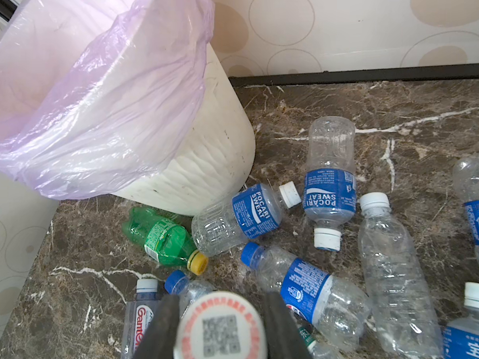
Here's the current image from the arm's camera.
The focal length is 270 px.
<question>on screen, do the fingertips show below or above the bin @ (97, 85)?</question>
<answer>below</answer>
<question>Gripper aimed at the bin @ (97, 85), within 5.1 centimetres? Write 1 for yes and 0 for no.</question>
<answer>0</answer>
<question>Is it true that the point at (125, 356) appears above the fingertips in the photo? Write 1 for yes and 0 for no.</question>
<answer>0</answer>
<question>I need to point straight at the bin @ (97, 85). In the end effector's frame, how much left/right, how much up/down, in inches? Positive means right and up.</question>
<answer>[-3.5, 1.7]</answer>
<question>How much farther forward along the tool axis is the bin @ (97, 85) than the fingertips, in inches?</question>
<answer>5.2</answer>
